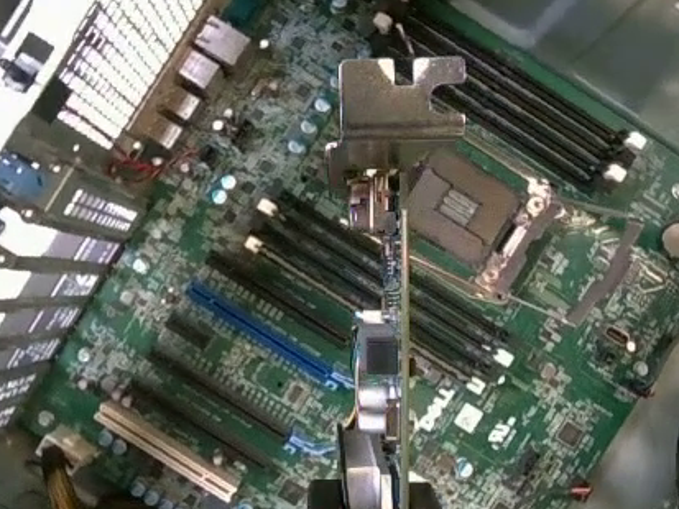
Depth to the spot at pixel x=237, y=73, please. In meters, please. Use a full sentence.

The distance between the lens and the spot at pixel x=237, y=73 is 0.348m.

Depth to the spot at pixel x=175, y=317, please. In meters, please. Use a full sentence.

The distance between the lens and the spot at pixel x=175, y=317 is 0.348m.

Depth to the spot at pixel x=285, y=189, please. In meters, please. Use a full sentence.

The distance between the lens and the spot at pixel x=285, y=189 is 0.347m.

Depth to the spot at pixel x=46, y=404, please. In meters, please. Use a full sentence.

The distance between the lens and the spot at pixel x=46, y=404 is 0.349m.

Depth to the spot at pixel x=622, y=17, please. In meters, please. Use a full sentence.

The distance between the lens and the spot at pixel x=622, y=17 is 0.292m.

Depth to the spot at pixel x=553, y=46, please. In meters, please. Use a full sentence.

The distance between the lens and the spot at pixel x=553, y=46 is 0.347m.

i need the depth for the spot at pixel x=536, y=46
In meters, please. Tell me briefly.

The spot at pixel x=536, y=46 is at a depth of 0.355m.

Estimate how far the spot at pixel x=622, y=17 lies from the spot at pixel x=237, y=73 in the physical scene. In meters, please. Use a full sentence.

The vector from the spot at pixel x=237, y=73 to the spot at pixel x=622, y=17 has a length of 0.186m.

